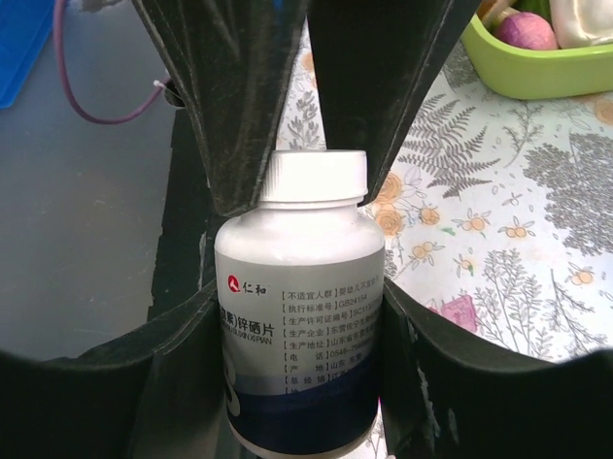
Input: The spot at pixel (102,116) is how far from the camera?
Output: 536 mm
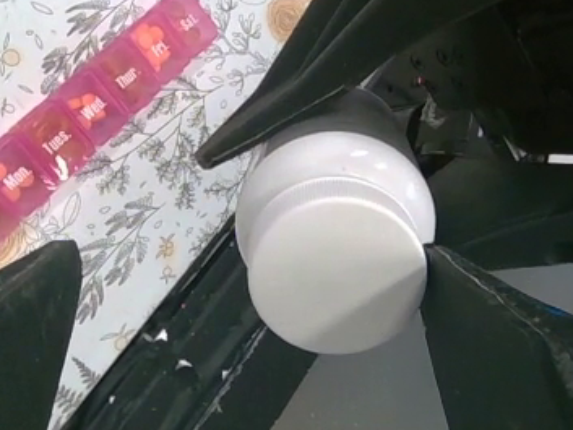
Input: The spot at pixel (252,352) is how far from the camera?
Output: 448 mm
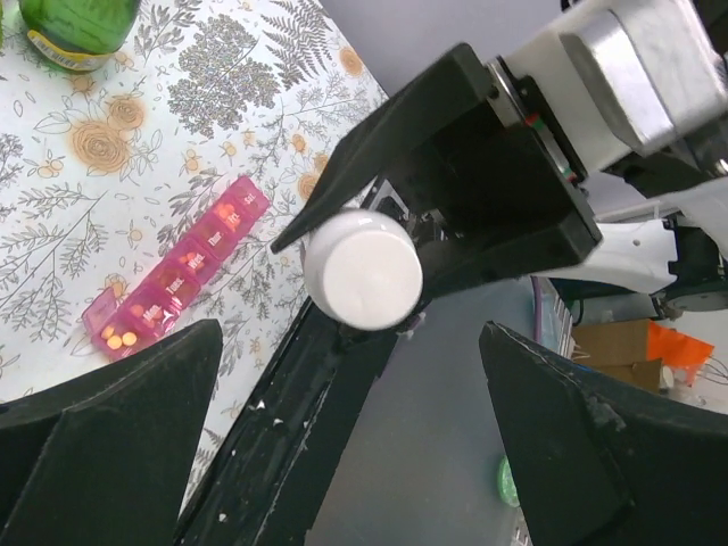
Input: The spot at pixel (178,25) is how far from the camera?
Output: 431 mm
